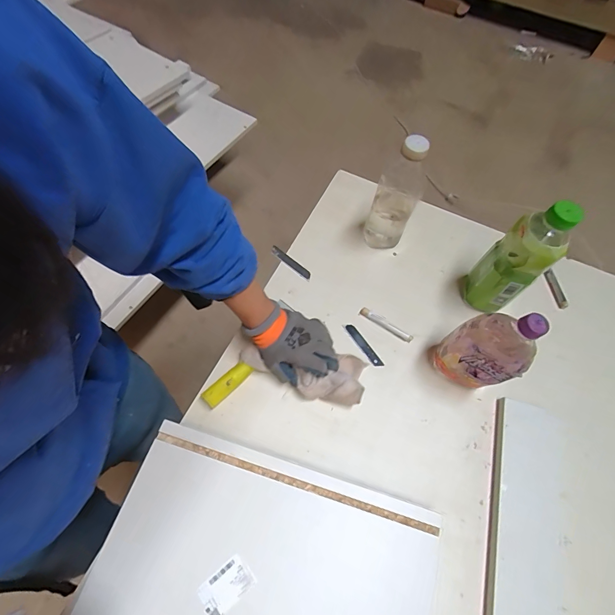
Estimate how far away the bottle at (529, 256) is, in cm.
56.7
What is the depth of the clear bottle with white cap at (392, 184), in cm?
63.4
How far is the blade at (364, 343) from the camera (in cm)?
61.0
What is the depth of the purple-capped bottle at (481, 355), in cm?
51.3
